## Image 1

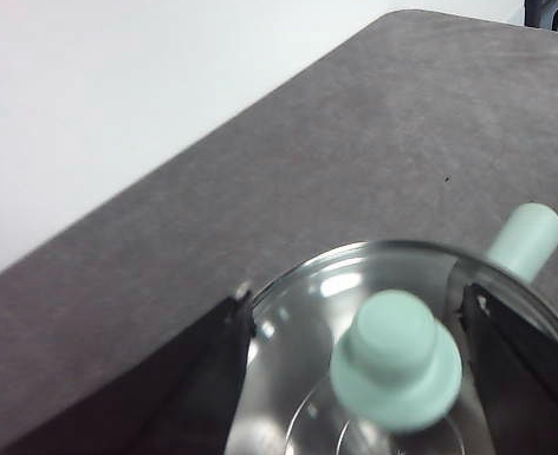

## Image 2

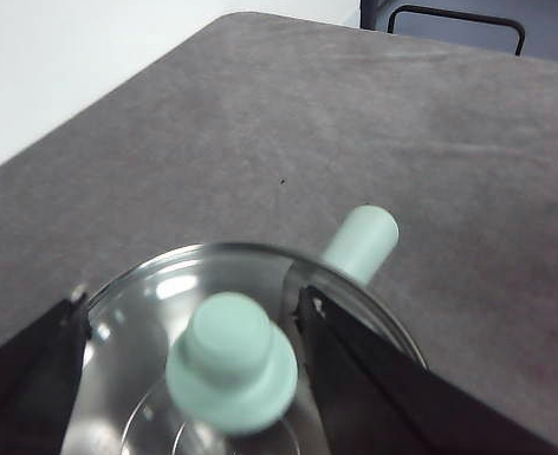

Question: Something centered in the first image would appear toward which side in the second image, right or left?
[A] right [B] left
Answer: B

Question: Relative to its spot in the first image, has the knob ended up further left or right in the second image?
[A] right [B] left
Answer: B

